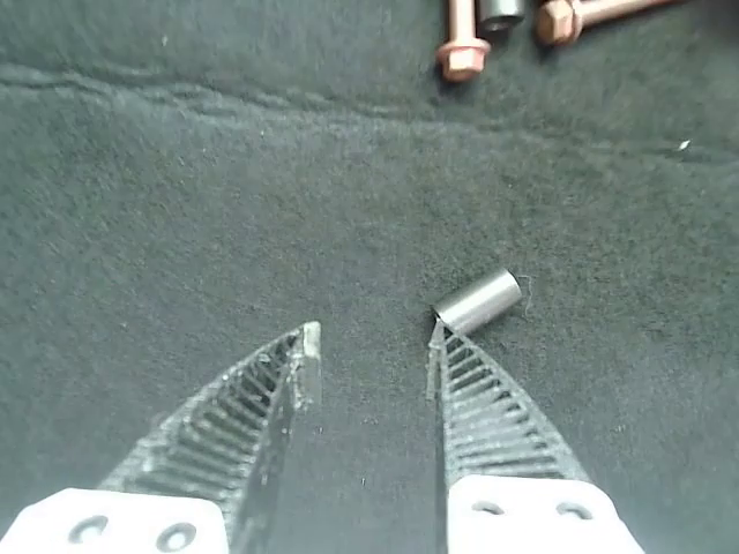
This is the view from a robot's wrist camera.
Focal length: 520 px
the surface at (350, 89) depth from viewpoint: 0.208 metres.
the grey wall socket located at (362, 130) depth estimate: Can't see any grey wall socket.
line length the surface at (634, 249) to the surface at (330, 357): 0.136 metres.
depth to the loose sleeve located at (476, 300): 0.207 metres.
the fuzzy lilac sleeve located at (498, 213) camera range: Not in this picture.
